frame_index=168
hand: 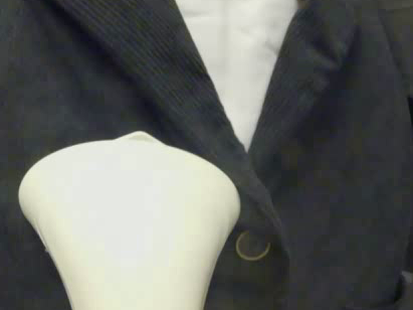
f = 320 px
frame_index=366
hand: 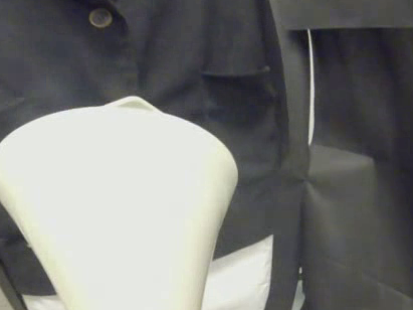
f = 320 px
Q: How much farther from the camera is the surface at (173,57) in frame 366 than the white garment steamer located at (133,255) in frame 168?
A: 18.6 cm
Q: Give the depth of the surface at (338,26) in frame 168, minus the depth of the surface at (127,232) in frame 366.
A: 9.5 cm
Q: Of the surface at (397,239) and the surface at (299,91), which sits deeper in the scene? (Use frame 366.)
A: the surface at (299,91)
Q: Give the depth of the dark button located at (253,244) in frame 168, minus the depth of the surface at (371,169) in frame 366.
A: -62.5 cm
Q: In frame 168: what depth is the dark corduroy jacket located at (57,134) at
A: roughly 15.2 cm
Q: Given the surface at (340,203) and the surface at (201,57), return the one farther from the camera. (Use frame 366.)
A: the surface at (340,203)
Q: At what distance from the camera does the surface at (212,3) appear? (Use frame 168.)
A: roughly 19.7 cm
